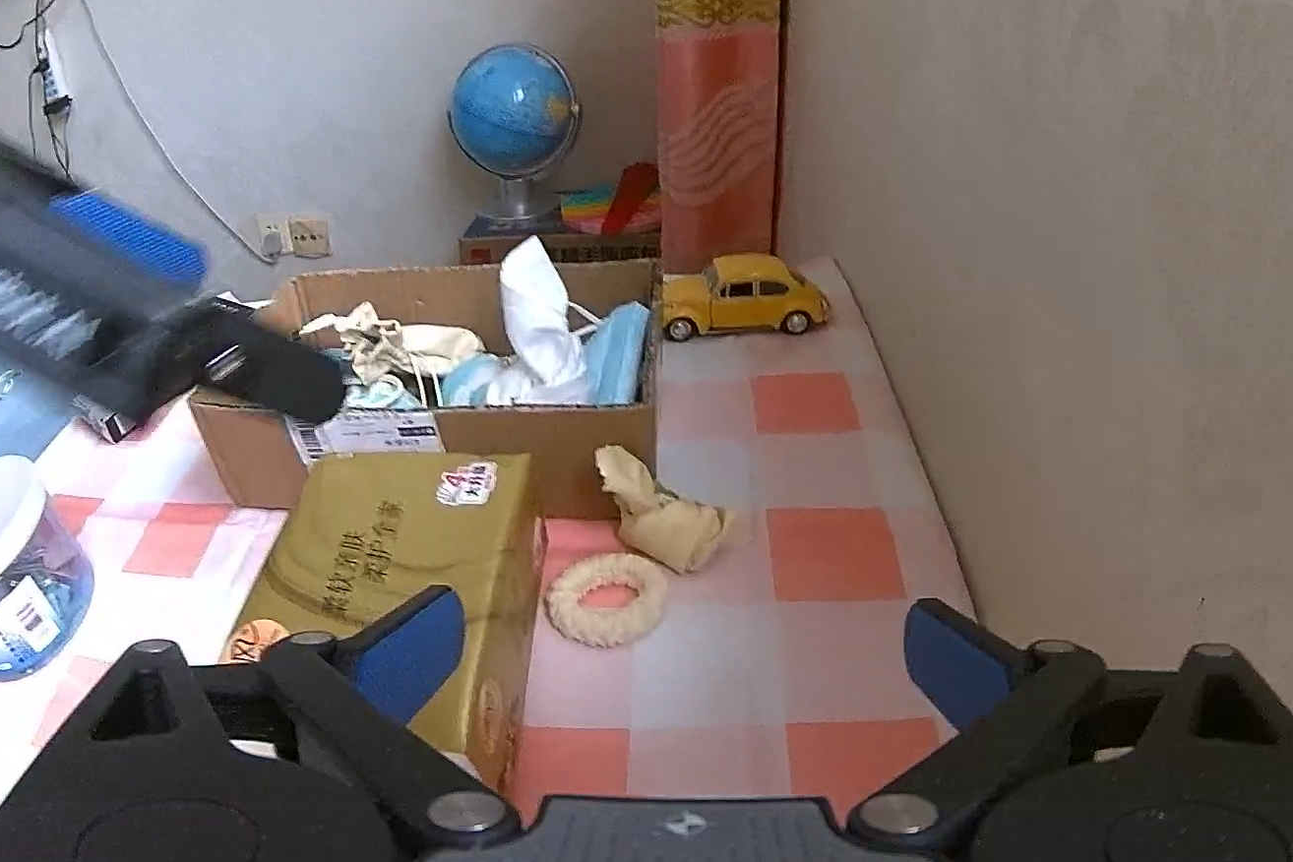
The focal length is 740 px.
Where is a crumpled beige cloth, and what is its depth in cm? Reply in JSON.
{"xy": [670, 518], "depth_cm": 29.5}
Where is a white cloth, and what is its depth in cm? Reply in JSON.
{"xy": [534, 316], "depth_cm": 29.7}
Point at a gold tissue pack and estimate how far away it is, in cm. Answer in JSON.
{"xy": [396, 561], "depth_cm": 23.1}
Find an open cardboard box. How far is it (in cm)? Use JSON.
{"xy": [564, 444], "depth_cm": 30.2}
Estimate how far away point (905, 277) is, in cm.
39.5
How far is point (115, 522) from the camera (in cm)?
32.5
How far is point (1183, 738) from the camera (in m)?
0.059
